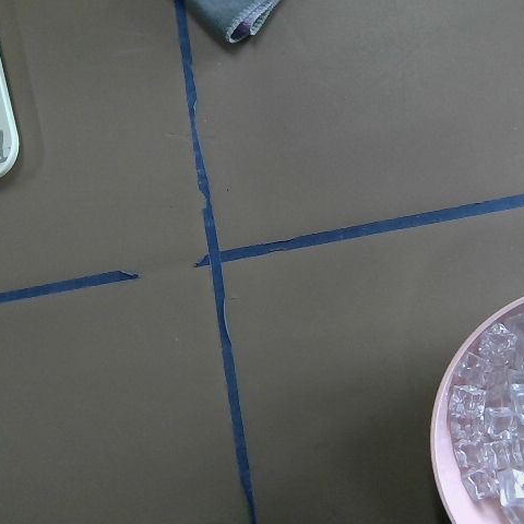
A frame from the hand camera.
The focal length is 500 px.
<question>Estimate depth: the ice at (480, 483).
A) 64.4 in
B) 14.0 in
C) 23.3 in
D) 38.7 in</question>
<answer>B)</answer>
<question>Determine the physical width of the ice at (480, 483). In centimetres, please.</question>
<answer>2.2 cm.</answer>
